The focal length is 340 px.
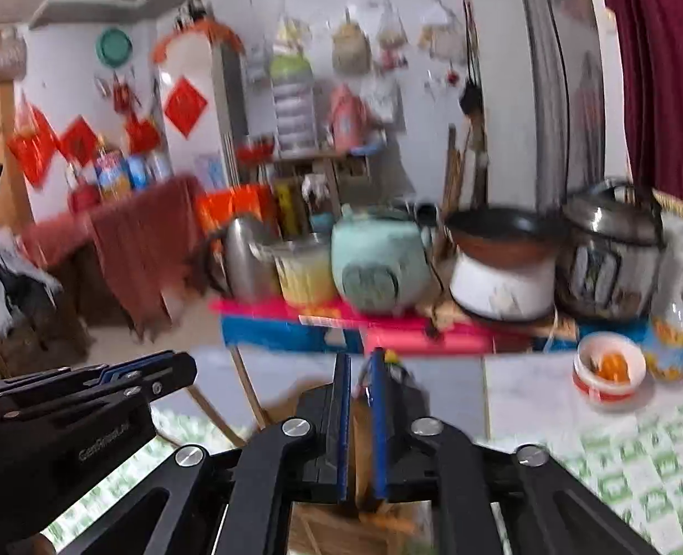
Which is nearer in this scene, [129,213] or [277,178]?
[129,213]

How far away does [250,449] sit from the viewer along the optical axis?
0.232 ft

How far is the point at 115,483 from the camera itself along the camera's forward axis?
0.327 m

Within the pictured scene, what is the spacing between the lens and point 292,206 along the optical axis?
6.425 ft

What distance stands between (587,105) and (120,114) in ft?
10.760

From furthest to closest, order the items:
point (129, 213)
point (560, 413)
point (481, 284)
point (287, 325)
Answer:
point (129, 213)
point (287, 325)
point (481, 284)
point (560, 413)

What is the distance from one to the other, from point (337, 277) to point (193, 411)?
0.404 meters

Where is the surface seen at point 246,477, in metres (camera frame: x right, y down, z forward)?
(-0.021, 0.042, 0.062)

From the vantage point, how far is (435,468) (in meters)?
0.066

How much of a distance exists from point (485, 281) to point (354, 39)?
1.857m

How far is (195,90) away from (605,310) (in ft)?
7.769

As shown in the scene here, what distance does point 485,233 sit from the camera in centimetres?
66.5

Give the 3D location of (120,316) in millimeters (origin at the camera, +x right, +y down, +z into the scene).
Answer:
(-1464, 258, 1910)

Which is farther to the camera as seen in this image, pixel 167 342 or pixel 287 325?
pixel 167 342

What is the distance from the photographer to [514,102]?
5.039 feet

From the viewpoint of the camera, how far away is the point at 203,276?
6.574 feet

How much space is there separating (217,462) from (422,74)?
85.60 inches

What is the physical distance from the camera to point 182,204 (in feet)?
5.747

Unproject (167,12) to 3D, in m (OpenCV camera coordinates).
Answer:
(-1.474, -2.155, 1.892)

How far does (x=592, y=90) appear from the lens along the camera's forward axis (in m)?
1.355

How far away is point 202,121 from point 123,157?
0.720m

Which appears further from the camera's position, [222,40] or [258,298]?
[222,40]

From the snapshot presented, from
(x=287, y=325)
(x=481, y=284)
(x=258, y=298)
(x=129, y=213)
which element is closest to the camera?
(x=481, y=284)
